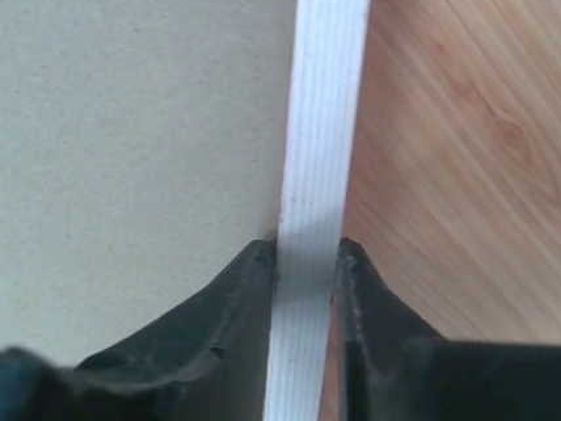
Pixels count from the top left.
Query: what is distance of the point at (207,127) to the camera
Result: I'd estimate 15.1 centimetres.
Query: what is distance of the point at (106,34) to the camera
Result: I'd estimate 14.6 centimetres.
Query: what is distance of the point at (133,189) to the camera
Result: I'd estimate 16.2 centimetres.
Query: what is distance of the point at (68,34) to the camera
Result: I'd estimate 14.8 centimetres.
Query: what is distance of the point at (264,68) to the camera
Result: I'd estimate 14.3 centimetres.
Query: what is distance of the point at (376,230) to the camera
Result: I'd estimate 15.5 centimetres.
